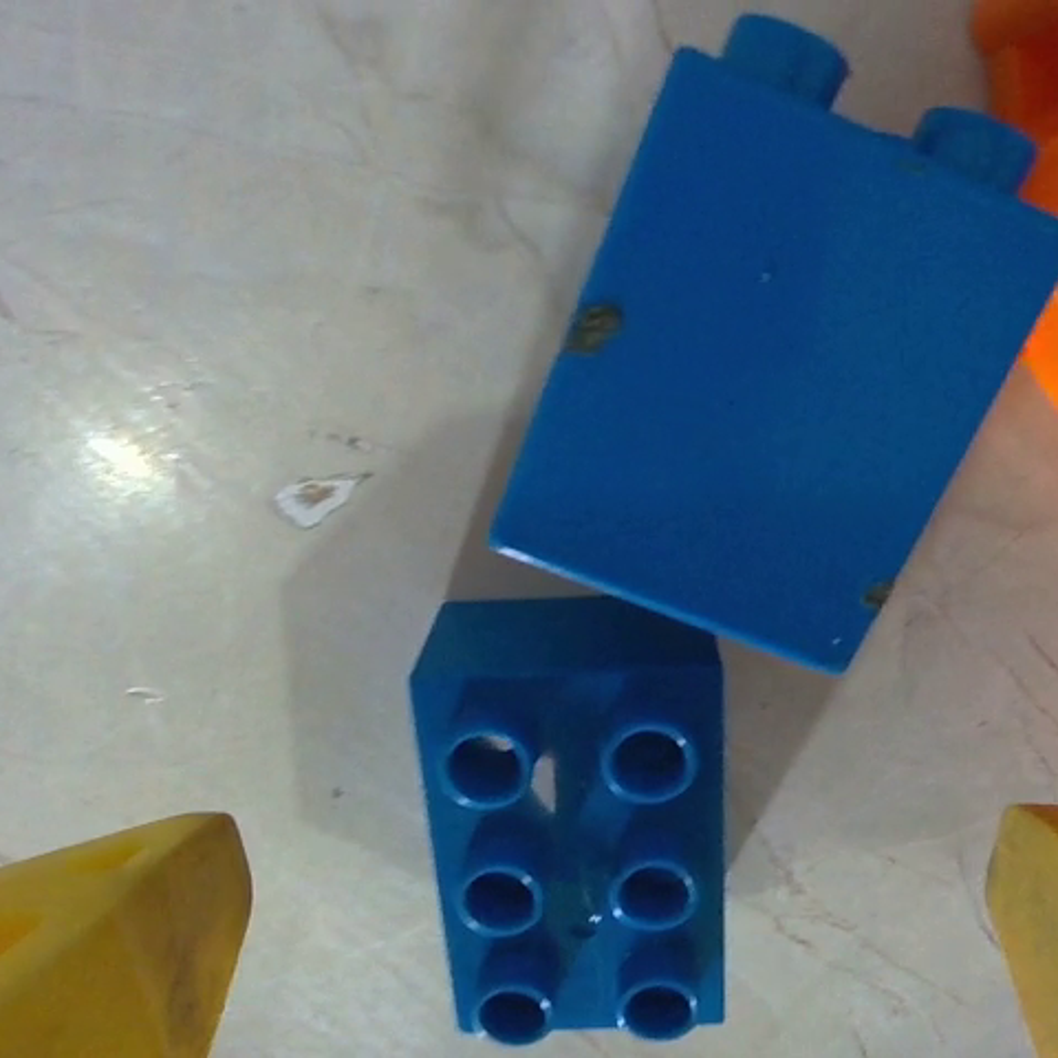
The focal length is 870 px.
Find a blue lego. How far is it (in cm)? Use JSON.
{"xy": [585, 898], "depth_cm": 9.2}
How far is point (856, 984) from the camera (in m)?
0.123
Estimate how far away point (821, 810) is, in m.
0.113
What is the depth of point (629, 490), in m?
0.066
